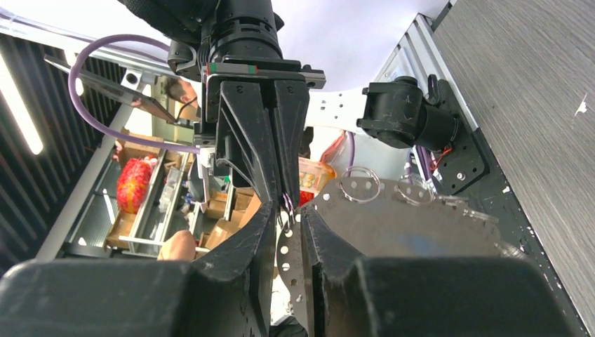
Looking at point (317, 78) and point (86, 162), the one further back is point (86, 162).
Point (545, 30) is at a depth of 35.8 cm.
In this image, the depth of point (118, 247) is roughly 356.8 cm.
